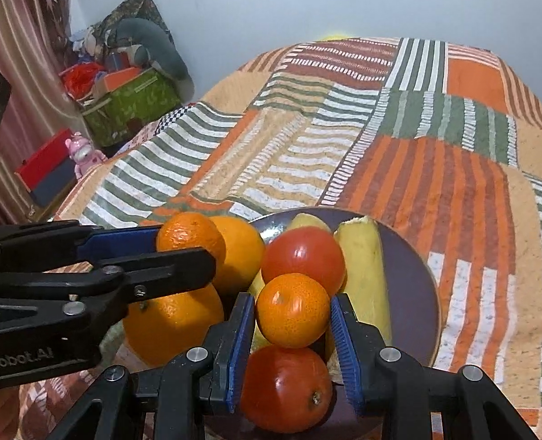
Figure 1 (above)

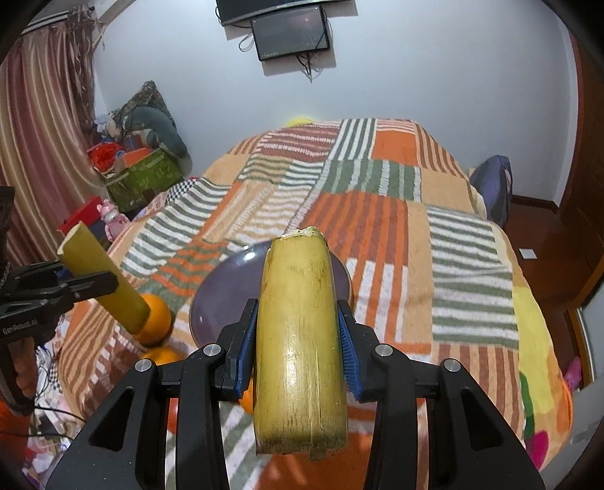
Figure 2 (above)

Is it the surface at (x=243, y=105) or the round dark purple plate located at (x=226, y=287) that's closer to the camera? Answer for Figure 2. The round dark purple plate located at (x=226, y=287) is nearer the lens.
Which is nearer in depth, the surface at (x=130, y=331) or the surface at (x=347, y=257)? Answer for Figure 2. The surface at (x=130, y=331).
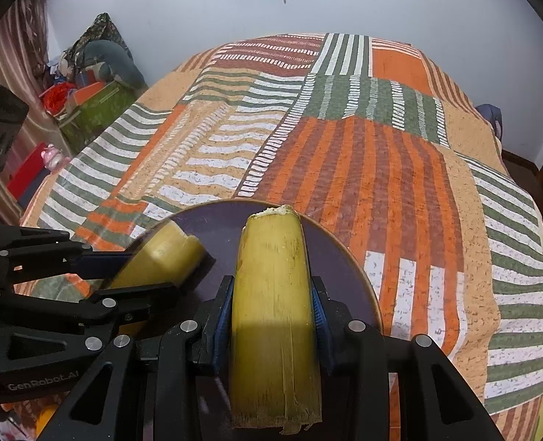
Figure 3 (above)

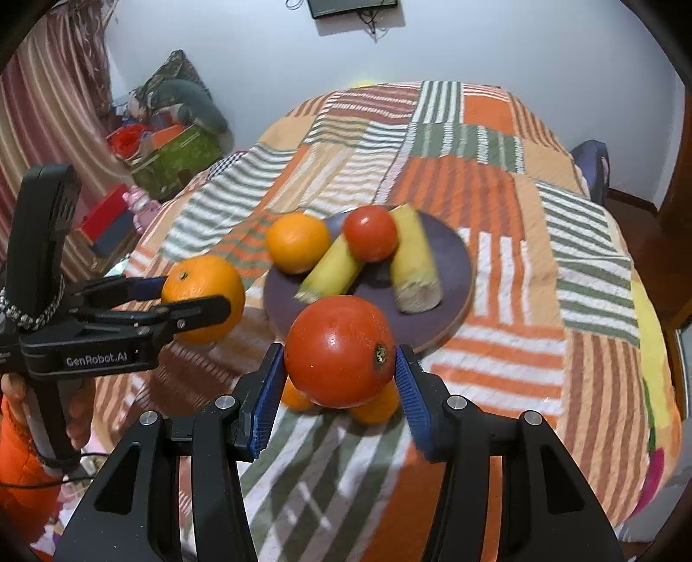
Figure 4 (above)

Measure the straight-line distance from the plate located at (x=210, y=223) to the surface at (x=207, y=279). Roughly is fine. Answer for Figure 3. About 4 centimeters apart.
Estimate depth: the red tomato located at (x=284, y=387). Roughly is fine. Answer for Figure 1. 11 centimeters from the camera.
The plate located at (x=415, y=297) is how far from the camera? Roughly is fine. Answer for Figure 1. 16 centimeters or so.
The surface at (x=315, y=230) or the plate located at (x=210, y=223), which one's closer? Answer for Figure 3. The surface at (x=315, y=230).
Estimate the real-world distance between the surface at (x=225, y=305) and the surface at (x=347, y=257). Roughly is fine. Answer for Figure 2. About 17 centimeters.
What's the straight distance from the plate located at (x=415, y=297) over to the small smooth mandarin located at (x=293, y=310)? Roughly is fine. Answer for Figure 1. About 9 centimeters.
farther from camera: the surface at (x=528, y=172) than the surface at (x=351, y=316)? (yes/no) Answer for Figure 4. Yes.
